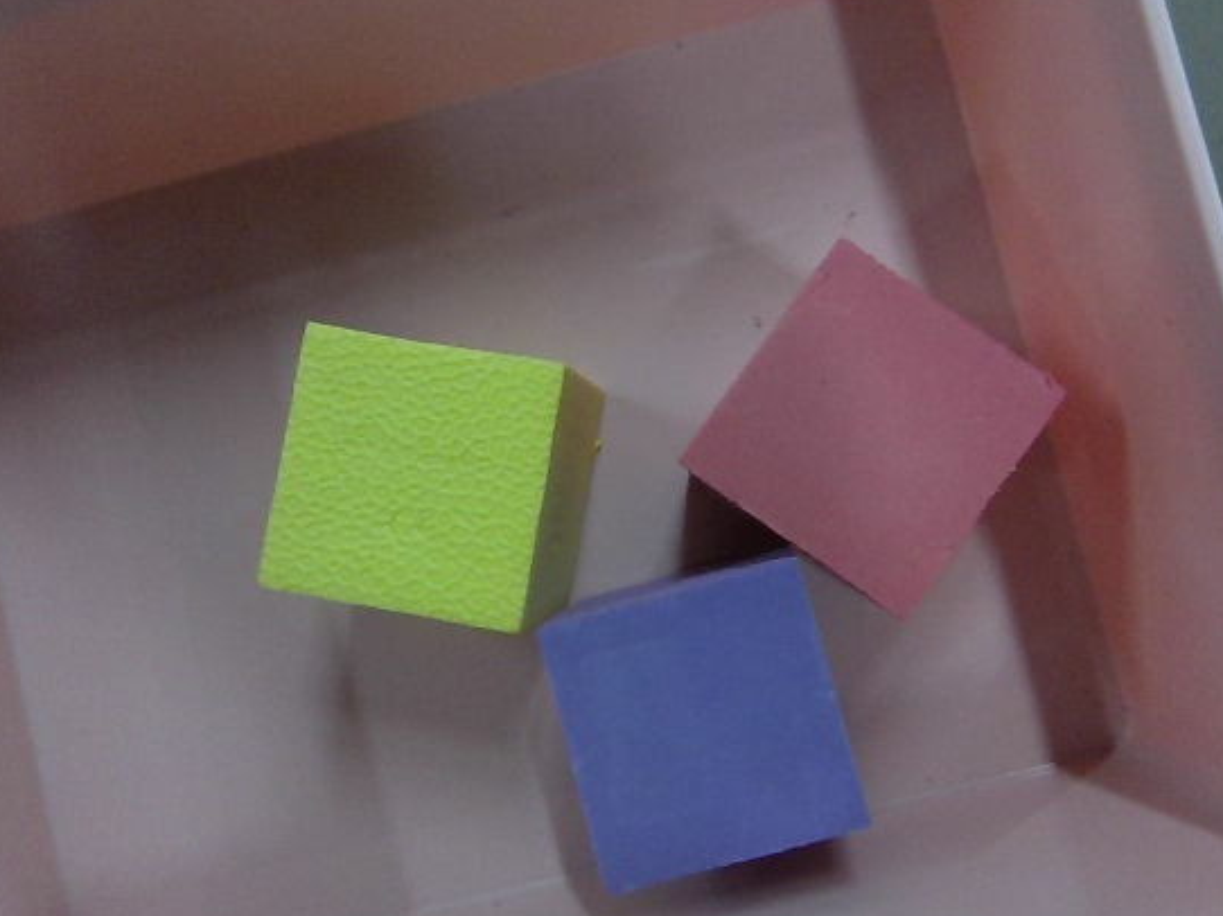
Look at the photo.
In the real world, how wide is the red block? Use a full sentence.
The red block is roughly 6.1 cm across.
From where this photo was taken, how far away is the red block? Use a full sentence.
The depth of the red block is 23.6 cm.
